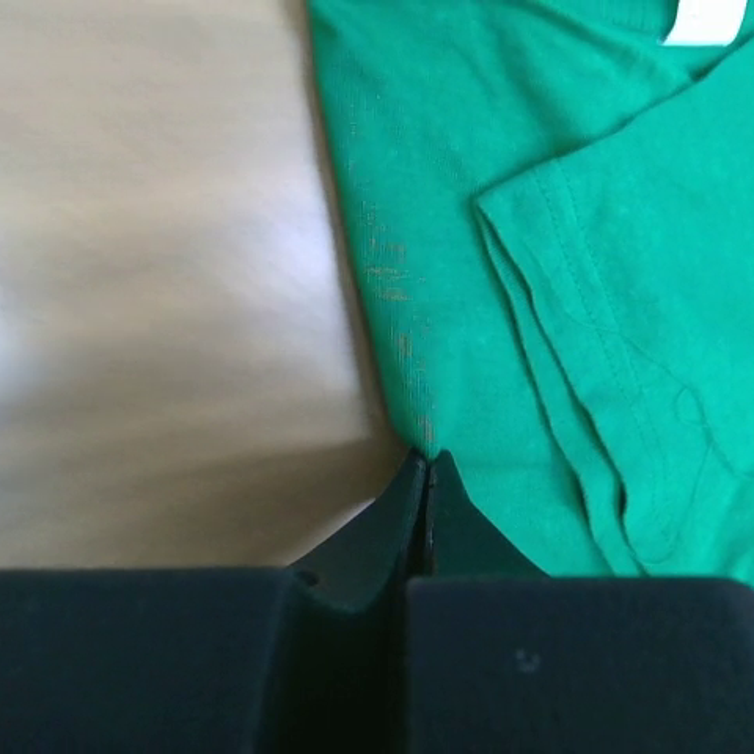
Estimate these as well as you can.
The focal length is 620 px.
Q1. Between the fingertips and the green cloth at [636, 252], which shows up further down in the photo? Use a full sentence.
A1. In the photo, the fingertips appear further down.

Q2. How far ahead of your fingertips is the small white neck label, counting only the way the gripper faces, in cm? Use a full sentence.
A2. The fingertips would draw level with the small white neck label after a forward move of 10.5 cm.

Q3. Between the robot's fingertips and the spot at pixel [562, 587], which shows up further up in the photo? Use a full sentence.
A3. The robot's fingertips are further up in the photo.

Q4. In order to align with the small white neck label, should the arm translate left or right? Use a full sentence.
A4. To bring the tool in line with the small white neck label, nudge it right.

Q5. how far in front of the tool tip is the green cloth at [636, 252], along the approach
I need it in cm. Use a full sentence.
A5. The along-axis distance from the fingertips to the green cloth works out to 6.0 cm.

